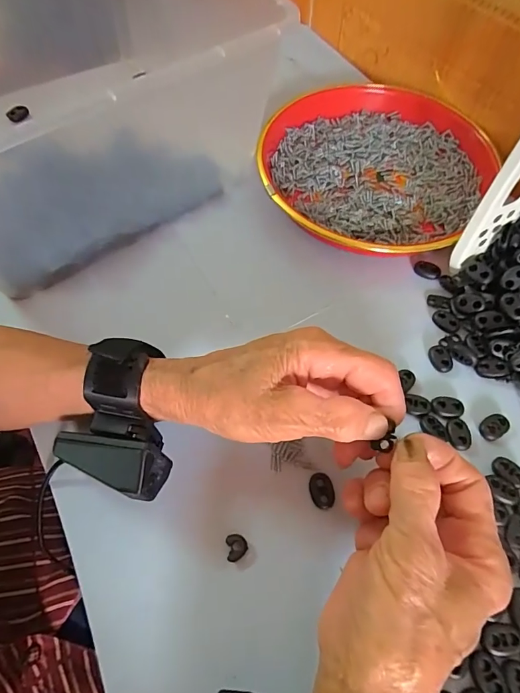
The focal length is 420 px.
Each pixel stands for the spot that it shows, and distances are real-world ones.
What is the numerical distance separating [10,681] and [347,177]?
490 mm

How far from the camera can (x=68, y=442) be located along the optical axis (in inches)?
9.86

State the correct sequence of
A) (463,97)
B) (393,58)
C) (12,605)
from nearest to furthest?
1. (12,605)
2. (463,97)
3. (393,58)

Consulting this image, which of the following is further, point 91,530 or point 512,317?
point 512,317

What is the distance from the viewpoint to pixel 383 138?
42.4 cm

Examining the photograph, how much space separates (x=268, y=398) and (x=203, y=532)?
0.11m

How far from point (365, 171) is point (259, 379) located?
291 millimetres

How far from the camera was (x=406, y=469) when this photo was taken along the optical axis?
0.20 m

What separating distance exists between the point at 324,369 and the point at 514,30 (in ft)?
1.15

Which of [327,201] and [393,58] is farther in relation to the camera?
[393,58]

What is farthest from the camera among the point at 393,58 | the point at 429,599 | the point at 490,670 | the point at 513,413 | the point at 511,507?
the point at 393,58

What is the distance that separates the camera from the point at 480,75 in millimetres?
392

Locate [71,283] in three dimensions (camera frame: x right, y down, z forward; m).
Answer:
(-0.159, -0.054, 0.353)

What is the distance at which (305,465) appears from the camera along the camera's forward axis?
27.7cm

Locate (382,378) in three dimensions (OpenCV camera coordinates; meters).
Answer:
(0.062, 0.016, 0.213)

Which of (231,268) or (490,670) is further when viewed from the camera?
(231,268)

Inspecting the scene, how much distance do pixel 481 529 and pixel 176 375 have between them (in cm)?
16.9

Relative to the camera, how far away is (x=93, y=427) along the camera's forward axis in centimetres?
25.0

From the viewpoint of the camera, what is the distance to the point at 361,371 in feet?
0.70

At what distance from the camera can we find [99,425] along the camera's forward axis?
0.820ft

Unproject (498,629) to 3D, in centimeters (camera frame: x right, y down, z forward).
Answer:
(12.9, 15.4, 22.7)

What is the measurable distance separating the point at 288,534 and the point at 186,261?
0.25m

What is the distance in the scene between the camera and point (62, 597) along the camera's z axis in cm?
35.3
